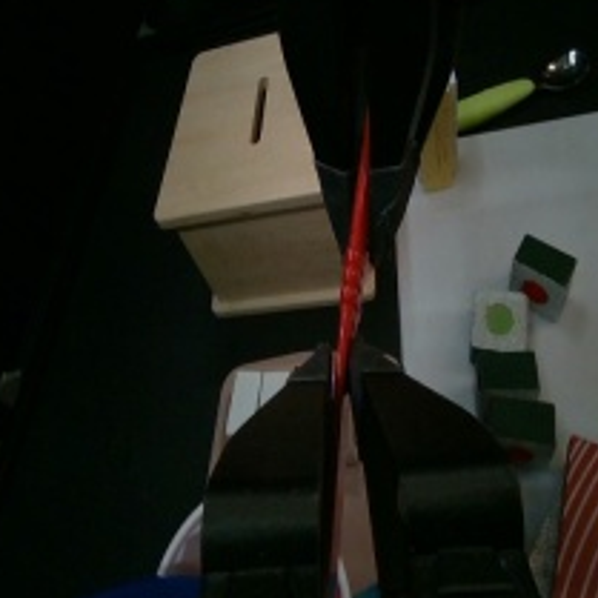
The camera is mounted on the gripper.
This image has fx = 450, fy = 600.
Query: Checking: how far is the point at [542, 72] from the point at [513, 319], in mm?
Result: 214 millimeters
Query: Could you tell me how far apart the point at [379, 299] and the point at [287, 502] really are, in mm?
Result: 292 millimeters
Query: Let me know the depth of the point at [542, 72]. Measure in mm.
Result: 395 millimeters
Query: Please give distance of the point at [542, 444] from the point at [204, 181]. Measure in mm.
Result: 248 millimeters
Query: Are the camera and the point at [287, 502] less than 31 millimeters apart?
Result: No
Query: Need the closer of the point at [204, 181] and the point at [413, 493] to the camera.
Result: The point at [413, 493]
Query: Depth estimate for the point at [513, 319], please. Measure in mm.
Result: 289 millimeters
